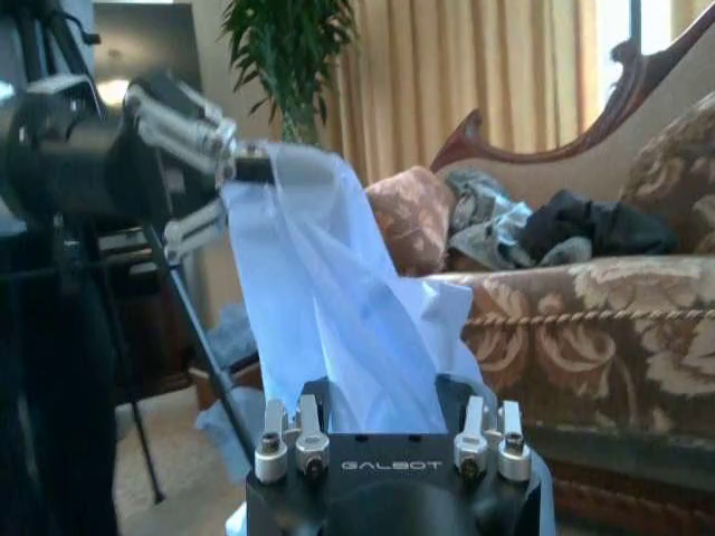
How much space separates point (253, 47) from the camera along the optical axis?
2025mm

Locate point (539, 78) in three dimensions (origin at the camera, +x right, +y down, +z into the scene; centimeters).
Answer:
(102.0, -84.3, 207.2)

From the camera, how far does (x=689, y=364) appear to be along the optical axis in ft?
1.969

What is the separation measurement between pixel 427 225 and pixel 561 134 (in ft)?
4.514

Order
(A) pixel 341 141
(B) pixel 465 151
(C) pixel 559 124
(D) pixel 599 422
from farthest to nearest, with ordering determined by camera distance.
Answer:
(A) pixel 341 141, (C) pixel 559 124, (B) pixel 465 151, (D) pixel 599 422

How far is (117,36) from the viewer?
201.7 cm

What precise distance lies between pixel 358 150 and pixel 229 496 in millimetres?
2032

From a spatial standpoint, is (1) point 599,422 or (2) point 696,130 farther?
(2) point 696,130

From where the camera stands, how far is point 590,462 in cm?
76.5

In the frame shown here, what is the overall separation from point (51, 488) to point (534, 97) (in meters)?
2.399

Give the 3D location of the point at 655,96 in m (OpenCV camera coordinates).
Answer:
(1.122, -0.510, 1.376)

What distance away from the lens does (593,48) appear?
1.908 meters

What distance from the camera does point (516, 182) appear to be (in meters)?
1.600

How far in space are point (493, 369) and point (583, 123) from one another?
1.705 metres

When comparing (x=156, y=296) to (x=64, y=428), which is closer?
(x=64, y=428)

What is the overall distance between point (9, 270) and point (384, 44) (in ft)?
7.628

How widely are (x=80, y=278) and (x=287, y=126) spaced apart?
149.6cm

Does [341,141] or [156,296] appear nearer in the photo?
[156,296]

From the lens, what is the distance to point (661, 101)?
1.357m

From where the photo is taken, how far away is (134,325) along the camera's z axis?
2.082 meters

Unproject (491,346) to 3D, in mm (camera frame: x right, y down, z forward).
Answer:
(279, 116, 780)

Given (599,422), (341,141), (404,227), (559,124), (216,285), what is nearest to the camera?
(599,422)

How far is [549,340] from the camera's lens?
0.719 metres
